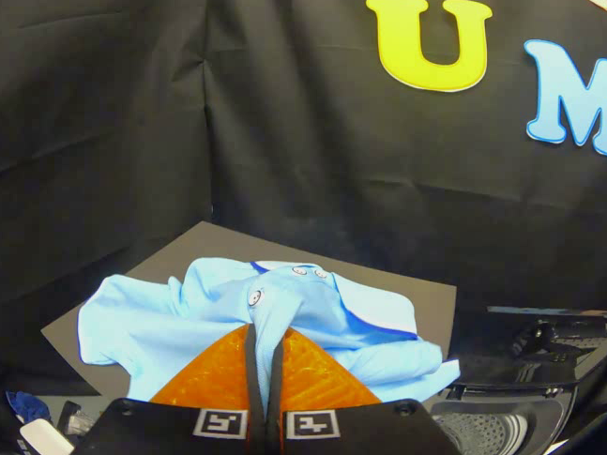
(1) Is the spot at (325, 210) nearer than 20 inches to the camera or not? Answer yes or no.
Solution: No.
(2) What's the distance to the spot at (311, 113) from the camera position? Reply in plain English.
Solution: Looking through the camera, the spot at (311, 113) is about 31.6 inches away.
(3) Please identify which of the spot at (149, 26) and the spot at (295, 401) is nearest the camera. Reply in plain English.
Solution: Of the two, the spot at (149, 26) and the spot at (295, 401), the one nearest the camera is the spot at (295, 401).
